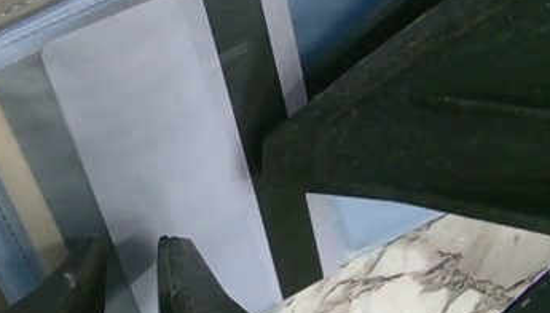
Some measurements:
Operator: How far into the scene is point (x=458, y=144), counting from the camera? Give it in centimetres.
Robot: 14.6 cm
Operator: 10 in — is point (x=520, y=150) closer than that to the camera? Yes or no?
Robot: yes
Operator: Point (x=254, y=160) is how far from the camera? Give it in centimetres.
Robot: 16.1 cm
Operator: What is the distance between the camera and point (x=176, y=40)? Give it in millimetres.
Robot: 142 mm
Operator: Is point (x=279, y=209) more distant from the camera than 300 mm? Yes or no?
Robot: no
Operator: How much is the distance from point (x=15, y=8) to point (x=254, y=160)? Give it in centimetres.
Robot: 6.3 cm
